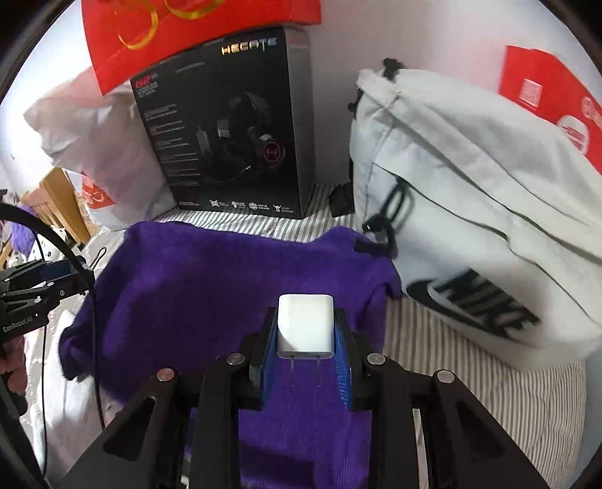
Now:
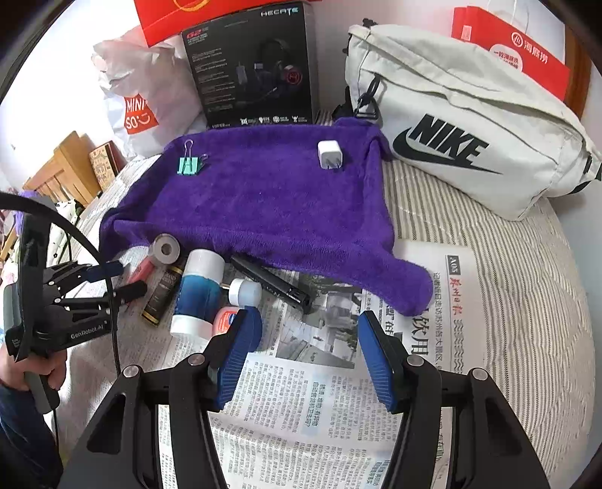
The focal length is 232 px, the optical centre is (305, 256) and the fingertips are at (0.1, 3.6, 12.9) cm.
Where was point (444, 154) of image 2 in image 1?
[476, 318]
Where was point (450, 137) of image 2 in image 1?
[492, 303]
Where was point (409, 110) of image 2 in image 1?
[442, 253]
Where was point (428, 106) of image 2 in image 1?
[474, 250]
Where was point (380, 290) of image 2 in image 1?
out of view
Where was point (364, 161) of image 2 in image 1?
[362, 315]
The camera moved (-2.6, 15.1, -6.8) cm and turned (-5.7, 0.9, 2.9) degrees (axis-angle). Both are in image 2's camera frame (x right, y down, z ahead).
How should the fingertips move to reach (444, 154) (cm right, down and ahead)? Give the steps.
In image 1: (476, 318)
Lens distortion: too large to triangulate
Depth: about 22.1 cm
Right of the camera: about 16.6 cm
Down from the camera: about -12.2 cm
Offset = (right, down, depth) - fingertips = (16.6, -12.2, 22.1) - (0.1, 3.6, 12.9) = (16.5, -15.8, 9.2) cm
Is that point where the fingertips would close? no
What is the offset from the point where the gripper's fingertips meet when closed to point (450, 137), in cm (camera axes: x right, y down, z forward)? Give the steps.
In image 1: (492, 303)
Lens distortion: too large to triangulate
Depth: about 20.0 cm
Right of the camera: about 16.4 cm
Down from the camera: about -13.5 cm
Offset = (right, down, depth) - fingertips = (16.4, -13.5, 20.0) - (0.1, 3.6, 12.9) = (16.3, -17.1, 7.1) cm
Is that point where the fingertips would close? no
